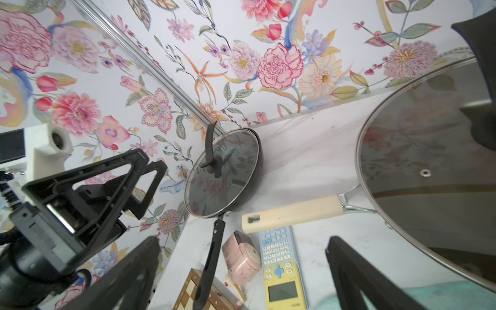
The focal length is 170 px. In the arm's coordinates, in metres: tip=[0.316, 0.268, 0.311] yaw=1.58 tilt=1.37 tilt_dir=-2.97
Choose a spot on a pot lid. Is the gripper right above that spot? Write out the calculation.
Pot lid: pixel (217, 181)
Going straight down, the gripper lands: below the picture
Gap right in the picture ≈ -0.264 m
Gap up in the picture ≈ 0.302 m
Picture right, in the arm's axes = (cos(yaw), sin(yaw)) = (cos(1.58), sin(1.58)) = (-0.009, 1.000)
Picture up, in the arm's axes = (-sin(yaw), cos(yaw)) = (-1.000, -0.009)
Move = gap right · picture right + gap up · picture up = -0.264 · (-0.009, 1.000) + 0.302 · (-1.000, -0.009) = (-0.300, -0.267) m
Target = tip + move = (0.316, 0.268) + (-0.300, -0.267) = (0.016, 0.001) m
Distance to move = √((-0.300)² + (-0.267)²) = 0.402 m
Lined up (within 0.02 m)? 0.402 ≥ 0.02, so no
